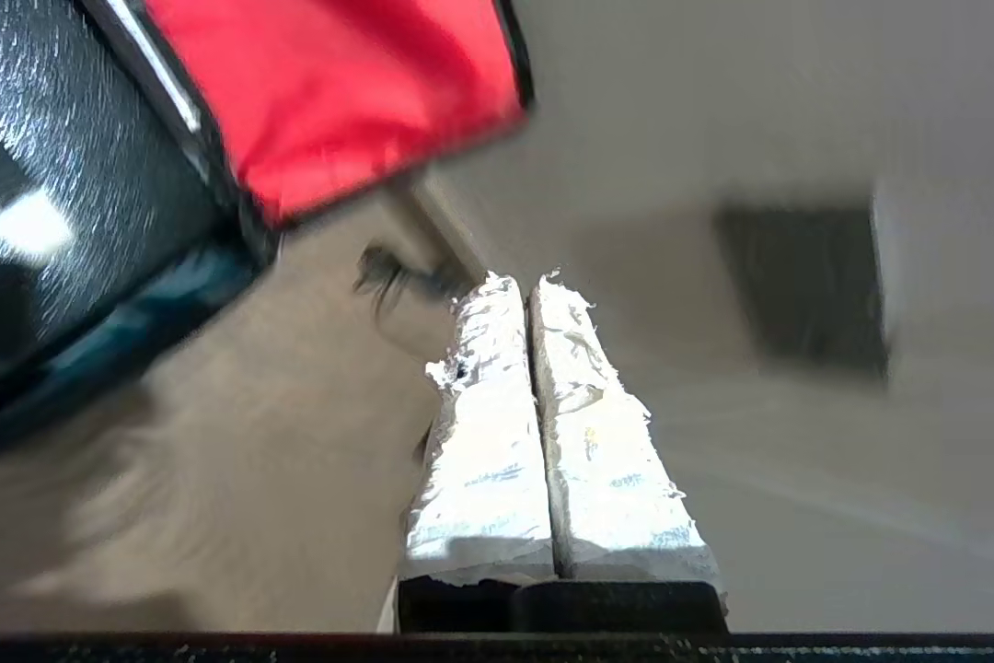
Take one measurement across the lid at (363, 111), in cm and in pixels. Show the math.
Real size ≈ 19.0 cm
Opposite edges: (211, 111), (523, 111)
Apparent size = 523 - 211 = 312 px
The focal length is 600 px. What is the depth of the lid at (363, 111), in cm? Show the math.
Distance = focal length · real size / apparent size = 600 · 19.0 / 312 = 36.5 cm
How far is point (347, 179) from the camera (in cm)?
37.9
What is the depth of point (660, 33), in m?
0.330
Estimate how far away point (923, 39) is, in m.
0.269
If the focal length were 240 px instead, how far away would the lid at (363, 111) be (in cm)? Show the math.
Distance = focal length · real size / apparent size = 240 · 19.0 / 312 = 14.6 cm
